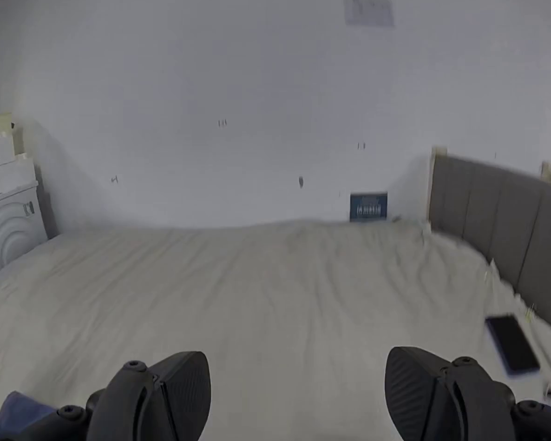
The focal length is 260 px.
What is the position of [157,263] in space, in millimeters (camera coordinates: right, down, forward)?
(-407, 140, 843)

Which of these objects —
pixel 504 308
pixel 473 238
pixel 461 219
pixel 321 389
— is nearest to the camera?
pixel 321 389

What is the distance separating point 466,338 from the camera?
1.264ft

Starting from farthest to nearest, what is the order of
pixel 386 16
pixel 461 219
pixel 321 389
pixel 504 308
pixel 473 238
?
1. pixel 386 16
2. pixel 461 219
3. pixel 473 238
4. pixel 504 308
5. pixel 321 389

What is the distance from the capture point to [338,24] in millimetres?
931

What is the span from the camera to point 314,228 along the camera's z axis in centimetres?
107.0

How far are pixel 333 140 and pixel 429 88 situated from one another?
0.53m

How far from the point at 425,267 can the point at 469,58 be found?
1.08 m

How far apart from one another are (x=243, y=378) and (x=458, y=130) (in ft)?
4.29

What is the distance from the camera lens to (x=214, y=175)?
3.923 ft

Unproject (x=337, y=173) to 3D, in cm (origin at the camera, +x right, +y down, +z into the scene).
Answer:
(27.1, -21.2, 114.0)

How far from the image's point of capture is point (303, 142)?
43.94 inches

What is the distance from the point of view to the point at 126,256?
0.91 meters

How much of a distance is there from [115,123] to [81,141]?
11.22 inches

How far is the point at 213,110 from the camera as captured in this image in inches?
43.55

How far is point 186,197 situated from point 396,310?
1.05 meters

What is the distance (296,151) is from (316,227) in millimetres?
344

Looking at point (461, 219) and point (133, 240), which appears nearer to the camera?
point (461, 219)

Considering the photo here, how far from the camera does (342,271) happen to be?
0.70 meters

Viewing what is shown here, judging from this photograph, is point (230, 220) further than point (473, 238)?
Yes

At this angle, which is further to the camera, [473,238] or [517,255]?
[473,238]

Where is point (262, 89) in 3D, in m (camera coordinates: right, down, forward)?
(-0.067, -0.569, 1.061)

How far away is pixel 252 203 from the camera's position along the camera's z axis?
3.984 ft
